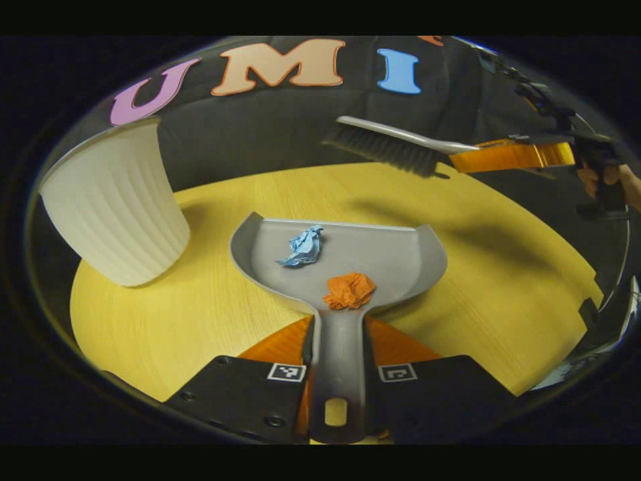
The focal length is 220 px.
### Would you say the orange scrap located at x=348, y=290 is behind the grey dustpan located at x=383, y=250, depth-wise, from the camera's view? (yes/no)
no

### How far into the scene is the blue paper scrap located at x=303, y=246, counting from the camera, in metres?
About 0.209 m.

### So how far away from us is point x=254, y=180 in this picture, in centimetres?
It's 46.0 cm away.

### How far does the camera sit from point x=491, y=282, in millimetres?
Close to 180 mm.

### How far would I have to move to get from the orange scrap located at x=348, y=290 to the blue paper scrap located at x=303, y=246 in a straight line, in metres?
About 0.071 m apart.

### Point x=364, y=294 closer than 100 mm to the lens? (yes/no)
no

